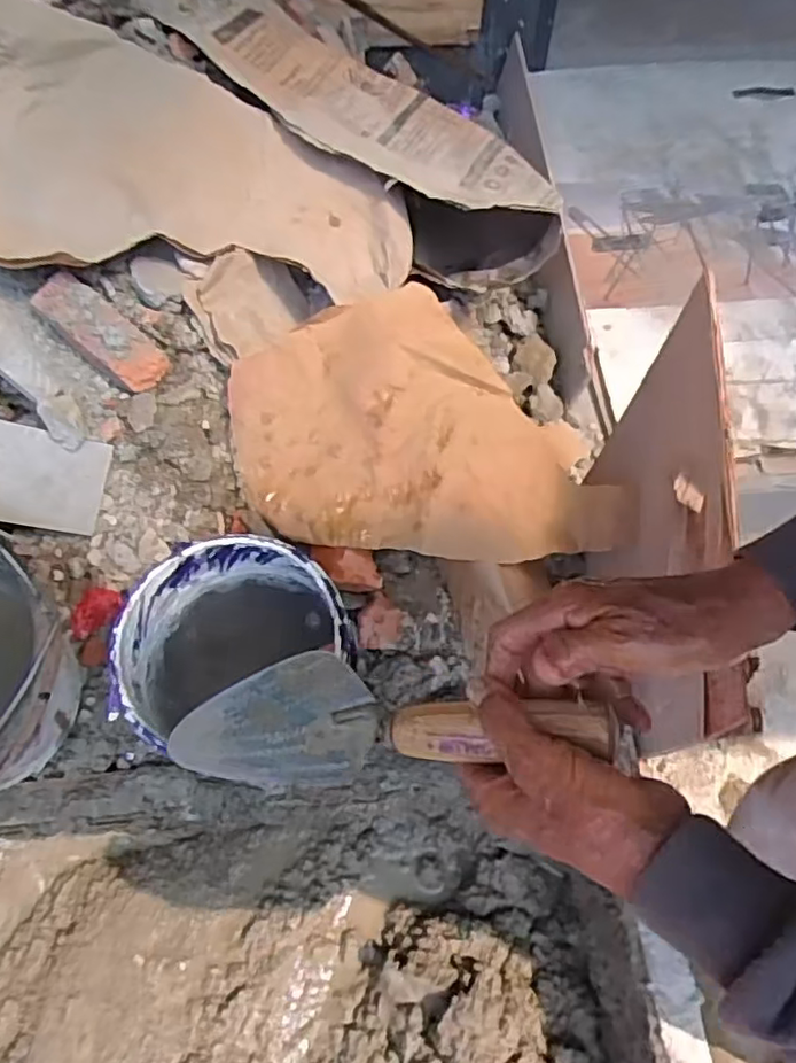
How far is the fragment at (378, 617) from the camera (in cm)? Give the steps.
Edges: (381, 591), (381, 651)
Real span ≈ 6.4 cm
Apparent span = 651 - 591 = 60 px
Focal length ≈ 720 px
Depth = focal length * real span / apparent span = 720 * 6.4 / 60 = 76.8 cm
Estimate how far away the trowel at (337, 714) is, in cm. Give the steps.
Edges: (166, 743), (614, 717)
Real span ≈ 27.5 cm
Apparent span = sqrt((614 - 166)^2 + (743 - 717)^2) = 449 px
Depth = focal length * real span / apparent span = 720 * 27.5 / 449 = 44.1 cm
